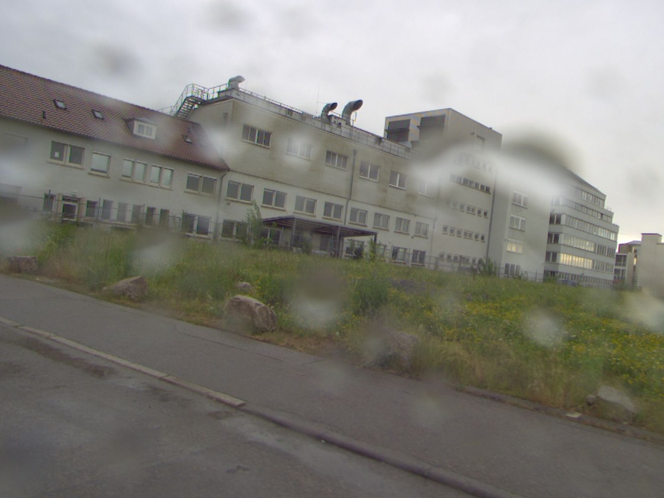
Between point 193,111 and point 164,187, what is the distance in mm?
11352

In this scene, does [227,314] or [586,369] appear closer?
[586,369]

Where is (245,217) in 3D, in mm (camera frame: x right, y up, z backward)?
(-7248, 2582, -45912)

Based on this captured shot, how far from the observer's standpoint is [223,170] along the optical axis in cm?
4375

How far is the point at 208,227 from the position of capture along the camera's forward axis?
124 ft

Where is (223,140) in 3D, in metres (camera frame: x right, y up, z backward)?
(-8.96, 8.79, -45.15)

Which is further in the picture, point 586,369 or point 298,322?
point 298,322

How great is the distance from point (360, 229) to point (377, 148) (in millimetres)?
15222

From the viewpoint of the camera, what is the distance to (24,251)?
16.0 meters

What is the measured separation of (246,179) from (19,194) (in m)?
16.2

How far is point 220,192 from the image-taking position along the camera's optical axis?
1744 inches

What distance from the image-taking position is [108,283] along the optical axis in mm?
11414

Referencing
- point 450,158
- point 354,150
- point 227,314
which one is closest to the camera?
point 227,314

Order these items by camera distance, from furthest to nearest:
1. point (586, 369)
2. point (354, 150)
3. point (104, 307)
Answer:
point (354, 150) > point (104, 307) > point (586, 369)

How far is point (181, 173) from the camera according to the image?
42151 mm

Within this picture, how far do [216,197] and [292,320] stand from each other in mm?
36010

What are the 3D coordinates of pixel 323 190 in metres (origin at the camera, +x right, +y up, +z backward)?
(-0.72, 5.50, -51.17)

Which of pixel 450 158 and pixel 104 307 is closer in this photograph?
pixel 104 307

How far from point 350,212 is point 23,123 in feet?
92.7

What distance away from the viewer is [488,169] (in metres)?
69.7

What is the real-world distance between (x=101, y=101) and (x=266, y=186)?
13.9m

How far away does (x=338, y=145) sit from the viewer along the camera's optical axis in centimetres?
5211

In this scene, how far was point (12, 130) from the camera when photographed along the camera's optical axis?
3516 cm
